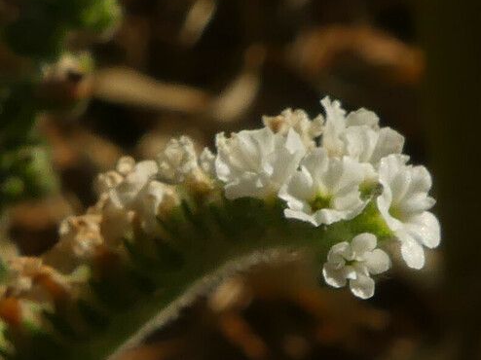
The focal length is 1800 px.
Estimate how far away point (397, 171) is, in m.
0.07
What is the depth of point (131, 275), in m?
0.07
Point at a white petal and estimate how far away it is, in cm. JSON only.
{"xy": [425, 229], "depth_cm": 6.8}
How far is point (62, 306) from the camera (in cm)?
7.7
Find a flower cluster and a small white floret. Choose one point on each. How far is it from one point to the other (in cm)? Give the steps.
Flower cluster: at (280, 176), depth: about 6.8 cm
Small white floret: at (408, 207), depth: about 6.8 cm
Difference in the image plane: about 0.5 cm
Depth difference = 6.8 - 6.8 = 0.0 cm
Straight-line distance = sqrt(difference in the image plane^2 + depth difference^2) = sqrt(0.5^2 + 0.0^2) = 0.5 cm
